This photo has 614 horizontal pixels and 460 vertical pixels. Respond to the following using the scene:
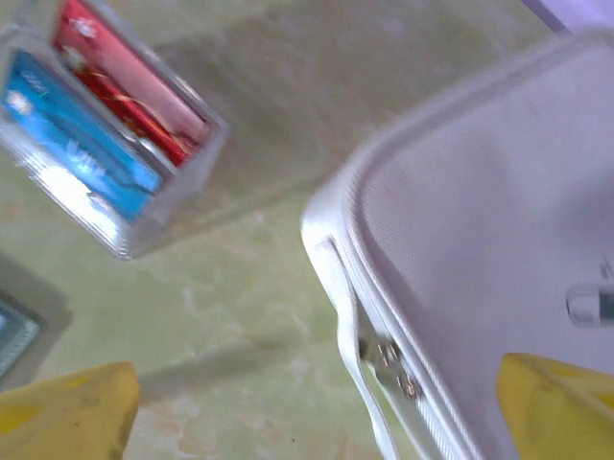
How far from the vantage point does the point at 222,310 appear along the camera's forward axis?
224 millimetres

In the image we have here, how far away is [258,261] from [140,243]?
7.0 cm

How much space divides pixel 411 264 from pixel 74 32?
7.46 inches

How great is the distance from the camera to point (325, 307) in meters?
0.240

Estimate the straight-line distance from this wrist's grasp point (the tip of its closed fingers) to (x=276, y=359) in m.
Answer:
0.143

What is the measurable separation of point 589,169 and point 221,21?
0.790 ft

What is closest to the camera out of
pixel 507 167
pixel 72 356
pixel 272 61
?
pixel 507 167

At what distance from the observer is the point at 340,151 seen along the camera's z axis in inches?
10.19

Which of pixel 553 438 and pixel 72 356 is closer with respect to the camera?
pixel 553 438

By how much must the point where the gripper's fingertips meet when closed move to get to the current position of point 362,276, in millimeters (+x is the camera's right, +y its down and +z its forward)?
(20, -17, 62)

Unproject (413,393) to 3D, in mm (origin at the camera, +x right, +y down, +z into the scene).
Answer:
(44, 70, 160)

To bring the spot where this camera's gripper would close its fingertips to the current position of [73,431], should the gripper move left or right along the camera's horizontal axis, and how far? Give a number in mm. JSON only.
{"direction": "left", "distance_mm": 47}

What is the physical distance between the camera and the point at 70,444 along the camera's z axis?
0.230ft

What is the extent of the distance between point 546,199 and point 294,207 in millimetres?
141

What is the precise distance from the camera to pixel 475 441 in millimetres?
154

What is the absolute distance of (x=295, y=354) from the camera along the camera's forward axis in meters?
0.231

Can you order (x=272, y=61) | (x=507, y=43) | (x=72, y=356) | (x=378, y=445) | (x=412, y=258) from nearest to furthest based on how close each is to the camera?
(x=412, y=258) → (x=72, y=356) → (x=378, y=445) → (x=272, y=61) → (x=507, y=43)

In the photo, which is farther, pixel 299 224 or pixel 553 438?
pixel 299 224

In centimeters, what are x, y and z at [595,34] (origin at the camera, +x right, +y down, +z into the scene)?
(15.8, -10.9, 20.5)

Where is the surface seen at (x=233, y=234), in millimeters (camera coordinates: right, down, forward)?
(-47, 2, 232)

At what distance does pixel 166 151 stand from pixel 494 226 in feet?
0.525

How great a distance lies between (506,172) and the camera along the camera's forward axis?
0.178 m

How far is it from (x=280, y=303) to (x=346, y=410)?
7.9 centimetres

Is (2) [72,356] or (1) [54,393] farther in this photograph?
(2) [72,356]

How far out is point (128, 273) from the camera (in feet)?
0.703

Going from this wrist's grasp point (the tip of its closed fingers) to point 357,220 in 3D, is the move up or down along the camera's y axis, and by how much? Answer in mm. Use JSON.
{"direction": "up", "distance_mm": 40}

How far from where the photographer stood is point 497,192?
17.5 cm
